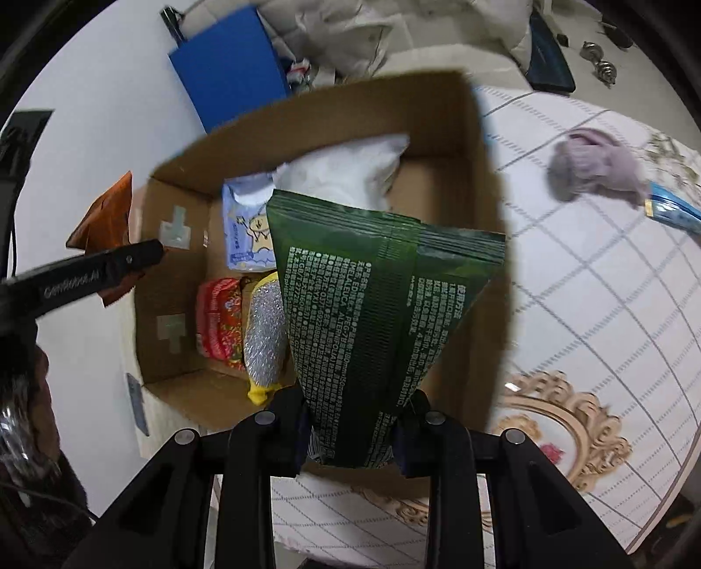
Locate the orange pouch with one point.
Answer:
(110,218)

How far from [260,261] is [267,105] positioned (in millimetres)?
144

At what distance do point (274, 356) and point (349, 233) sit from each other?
0.656ft

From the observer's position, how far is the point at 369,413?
0.265 feet

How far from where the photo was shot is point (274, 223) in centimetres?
6.4

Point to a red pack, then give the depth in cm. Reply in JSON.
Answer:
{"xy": [218, 324], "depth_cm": 26.7}

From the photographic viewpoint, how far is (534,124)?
0.569 ft

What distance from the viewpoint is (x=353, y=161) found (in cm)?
18.1

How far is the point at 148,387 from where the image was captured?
231 millimetres

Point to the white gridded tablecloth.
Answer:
(590, 307)

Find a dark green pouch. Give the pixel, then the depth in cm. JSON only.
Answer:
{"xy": [373, 314], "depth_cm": 6.6}

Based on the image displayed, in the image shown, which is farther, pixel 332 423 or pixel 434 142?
pixel 434 142

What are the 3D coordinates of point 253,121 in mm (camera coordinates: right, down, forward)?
(-73, -136, 167)

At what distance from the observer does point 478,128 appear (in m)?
0.114

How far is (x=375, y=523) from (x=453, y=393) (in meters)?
0.213

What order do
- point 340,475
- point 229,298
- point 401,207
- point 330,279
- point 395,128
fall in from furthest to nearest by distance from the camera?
point 229,298, point 401,207, point 395,128, point 340,475, point 330,279

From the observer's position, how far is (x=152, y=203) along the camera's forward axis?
0.778ft

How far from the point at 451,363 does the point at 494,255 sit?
0.169m

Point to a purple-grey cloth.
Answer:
(596, 170)

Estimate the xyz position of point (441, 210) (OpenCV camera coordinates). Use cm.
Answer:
(7.9, -7.3, 20.9)

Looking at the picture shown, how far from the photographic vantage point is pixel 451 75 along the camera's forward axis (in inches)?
4.32

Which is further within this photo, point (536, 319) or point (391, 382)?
point (536, 319)

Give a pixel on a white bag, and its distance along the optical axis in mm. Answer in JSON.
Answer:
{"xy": [345, 175], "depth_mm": 180}
